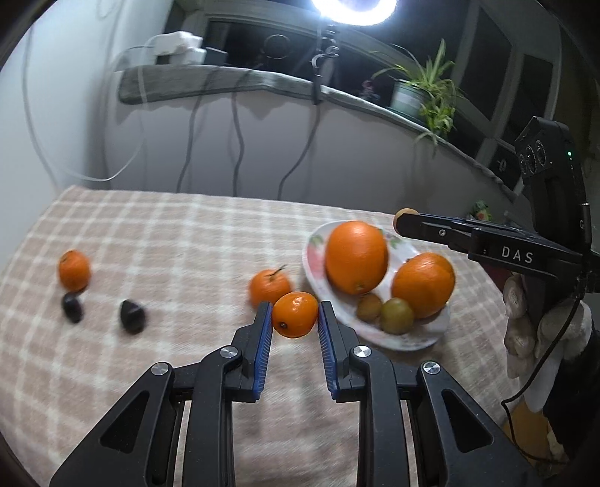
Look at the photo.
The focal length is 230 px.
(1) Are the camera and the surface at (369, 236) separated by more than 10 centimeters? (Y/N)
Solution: Y
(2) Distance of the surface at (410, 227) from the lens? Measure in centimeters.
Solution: approx. 16.1 centimeters
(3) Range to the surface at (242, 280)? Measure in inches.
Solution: approx. 8.6 inches
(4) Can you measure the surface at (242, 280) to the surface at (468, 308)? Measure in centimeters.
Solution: approx. 32.1 centimeters
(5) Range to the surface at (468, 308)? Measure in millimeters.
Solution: approx. 266 millimeters
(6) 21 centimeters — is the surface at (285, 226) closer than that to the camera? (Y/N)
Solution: N
